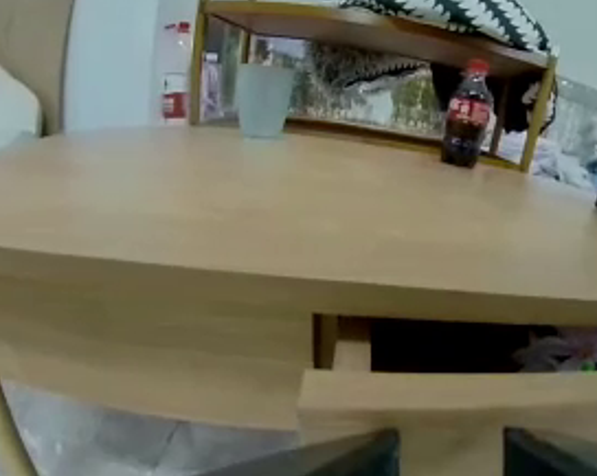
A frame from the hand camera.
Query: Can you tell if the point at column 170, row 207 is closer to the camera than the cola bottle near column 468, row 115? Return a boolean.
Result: True
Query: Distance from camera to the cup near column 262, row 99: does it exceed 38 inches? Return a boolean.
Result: False
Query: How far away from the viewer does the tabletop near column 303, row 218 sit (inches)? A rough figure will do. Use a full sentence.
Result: The z-distance from the camera to the tabletop near column 303, row 218 is 7 inches.
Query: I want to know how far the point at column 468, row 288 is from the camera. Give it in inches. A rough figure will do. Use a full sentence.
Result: The distance between the lens and the point at column 468, row 288 is 5 inches.
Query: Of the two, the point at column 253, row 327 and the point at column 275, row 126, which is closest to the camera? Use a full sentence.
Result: Of the point at column 253, row 327 and the point at column 275, row 126, nearest the camera position is the point at column 253, row 327.
